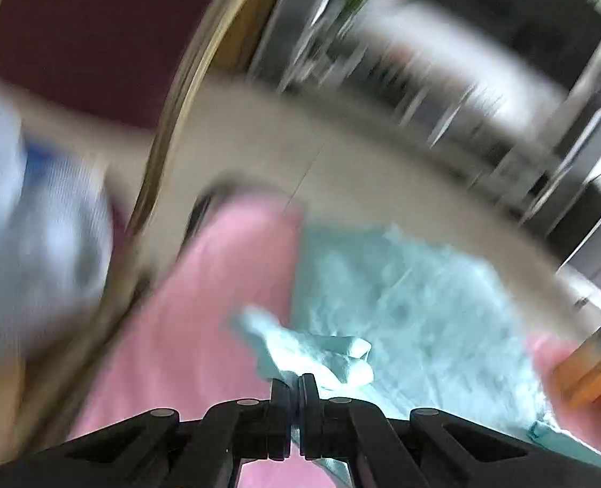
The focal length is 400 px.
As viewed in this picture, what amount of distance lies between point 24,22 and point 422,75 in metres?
2.082

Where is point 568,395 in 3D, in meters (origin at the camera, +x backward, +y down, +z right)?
(-0.494, 0.228, 0.429)

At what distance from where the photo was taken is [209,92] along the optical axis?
191.9cm

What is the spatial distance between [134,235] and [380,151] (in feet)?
6.508

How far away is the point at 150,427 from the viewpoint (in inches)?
3.16

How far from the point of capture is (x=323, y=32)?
1.986 m

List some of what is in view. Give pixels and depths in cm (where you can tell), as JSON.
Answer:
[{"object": "light teal garment", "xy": [408, 303]}, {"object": "pink cloth", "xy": [199, 340], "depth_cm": 34.8}]

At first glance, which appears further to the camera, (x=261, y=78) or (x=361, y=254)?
(x=261, y=78)

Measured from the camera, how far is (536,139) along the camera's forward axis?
2118 millimetres

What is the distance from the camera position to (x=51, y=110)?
399 mm

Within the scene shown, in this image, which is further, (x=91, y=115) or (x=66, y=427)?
(x=91, y=115)

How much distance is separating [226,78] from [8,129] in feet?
6.711

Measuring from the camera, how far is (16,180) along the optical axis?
8.57 inches

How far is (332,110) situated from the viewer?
7.467 ft

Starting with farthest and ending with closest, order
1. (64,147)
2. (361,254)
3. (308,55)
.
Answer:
(308,55), (361,254), (64,147)

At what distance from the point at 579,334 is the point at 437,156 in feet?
4.349

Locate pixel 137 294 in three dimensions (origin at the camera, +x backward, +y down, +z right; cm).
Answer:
(-37.3, 4.8, -16.3)

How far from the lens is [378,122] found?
2.236 meters
